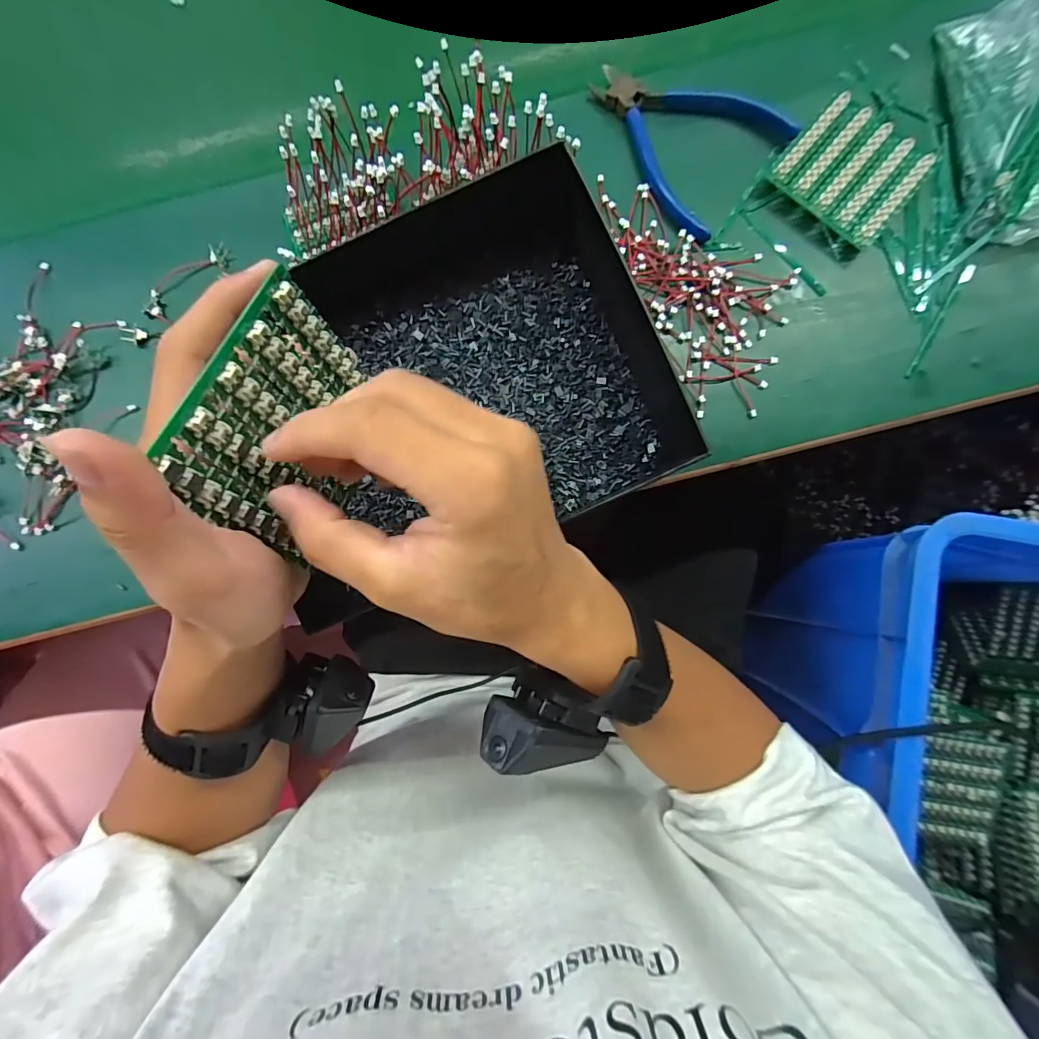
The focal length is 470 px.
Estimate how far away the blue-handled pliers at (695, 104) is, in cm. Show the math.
Opposite edges: (591, 92), (799, 131)
True size parallel to the image plane ≈ 15.1 cm
Size in the image = √((799 - 591)² + (131 - 92)²) = 212 px
Distance from the camera = focal length · true size / size in the image = 470 · 15.1 / 212 = 33.5 cm
